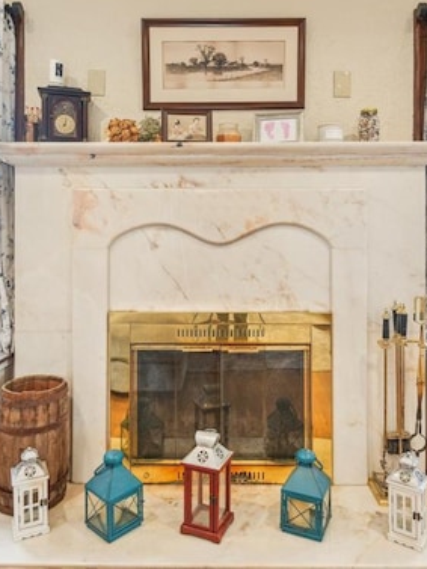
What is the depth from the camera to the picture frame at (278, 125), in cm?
213.1
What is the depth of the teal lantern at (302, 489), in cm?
163.2
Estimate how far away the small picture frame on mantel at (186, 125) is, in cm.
221.7
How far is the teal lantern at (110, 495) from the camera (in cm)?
164.4
